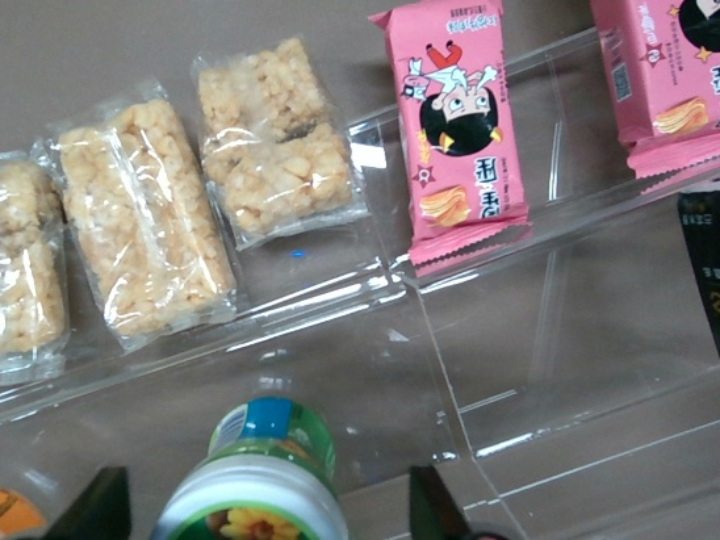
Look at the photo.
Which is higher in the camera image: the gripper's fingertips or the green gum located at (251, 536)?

The gripper's fingertips.

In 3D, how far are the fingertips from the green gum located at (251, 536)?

~2.9 centimetres.

